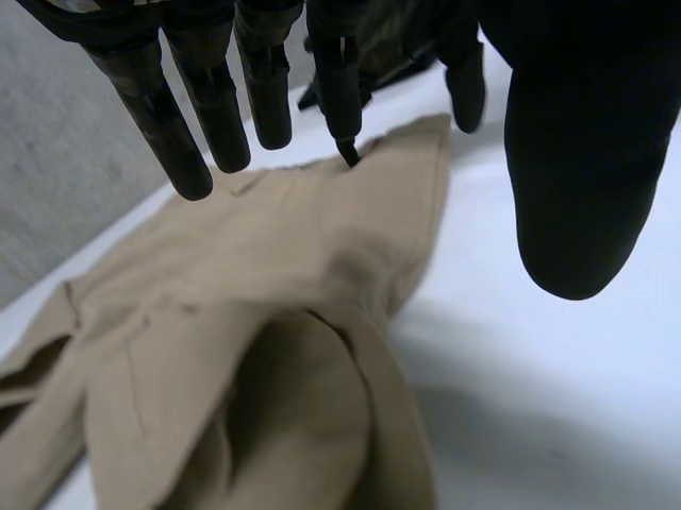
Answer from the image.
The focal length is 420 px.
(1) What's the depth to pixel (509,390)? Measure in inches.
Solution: Approximately 7.7 in.
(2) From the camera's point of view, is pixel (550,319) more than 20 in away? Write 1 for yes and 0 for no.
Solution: 0
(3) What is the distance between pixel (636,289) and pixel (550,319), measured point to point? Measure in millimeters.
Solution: Best guess: 42 mm.
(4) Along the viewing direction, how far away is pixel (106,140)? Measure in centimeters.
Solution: Roughly 72.4 cm.
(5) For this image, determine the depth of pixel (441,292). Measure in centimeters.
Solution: Pixel (441,292) sits about 25.9 cm away.
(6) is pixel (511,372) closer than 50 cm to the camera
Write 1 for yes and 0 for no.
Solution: 1
